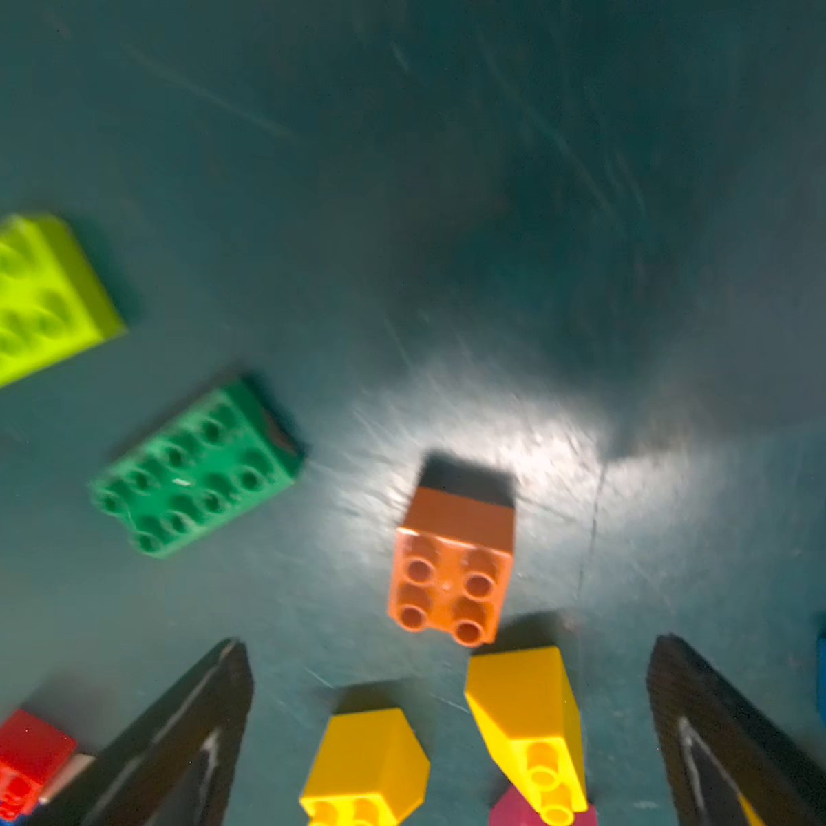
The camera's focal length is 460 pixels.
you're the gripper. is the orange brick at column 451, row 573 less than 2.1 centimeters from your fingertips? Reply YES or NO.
NO.
